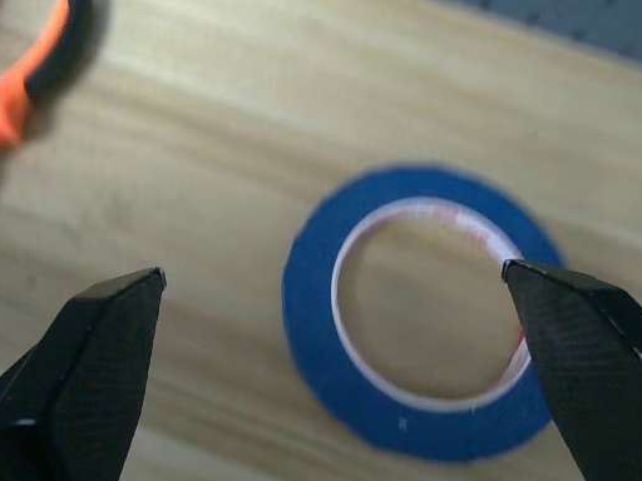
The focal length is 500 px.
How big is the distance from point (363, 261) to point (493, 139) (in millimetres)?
84

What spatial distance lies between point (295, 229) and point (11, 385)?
0.138m

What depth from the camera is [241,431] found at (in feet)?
0.557

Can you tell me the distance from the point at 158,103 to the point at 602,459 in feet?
0.619

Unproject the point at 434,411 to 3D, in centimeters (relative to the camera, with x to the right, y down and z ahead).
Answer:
(4.0, 6.1, 17.7)

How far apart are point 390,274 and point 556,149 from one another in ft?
0.327

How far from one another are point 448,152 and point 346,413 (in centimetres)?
11.7

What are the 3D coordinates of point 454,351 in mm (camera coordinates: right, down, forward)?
(50, 42, 190)

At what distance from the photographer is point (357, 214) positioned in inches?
7.65

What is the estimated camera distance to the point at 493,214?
0.203 meters

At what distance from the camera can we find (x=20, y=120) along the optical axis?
184 millimetres

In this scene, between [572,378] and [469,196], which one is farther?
[469,196]

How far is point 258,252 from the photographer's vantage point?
0.620ft

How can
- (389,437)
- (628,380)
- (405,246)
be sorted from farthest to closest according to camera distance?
1. (405,246)
2. (389,437)
3. (628,380)

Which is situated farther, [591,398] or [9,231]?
[9,231]

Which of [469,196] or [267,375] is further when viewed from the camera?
[469,196]

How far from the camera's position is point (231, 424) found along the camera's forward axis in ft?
0.557

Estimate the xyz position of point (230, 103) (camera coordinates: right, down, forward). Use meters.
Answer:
(-0.038, -0.058, 0.205)

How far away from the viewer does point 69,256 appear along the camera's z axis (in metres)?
0.177

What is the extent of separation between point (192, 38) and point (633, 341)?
0.658 ft

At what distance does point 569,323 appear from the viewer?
0.277ft

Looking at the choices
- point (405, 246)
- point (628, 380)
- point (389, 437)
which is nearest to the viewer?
point (628, 380)

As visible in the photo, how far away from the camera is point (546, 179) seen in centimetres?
22.0
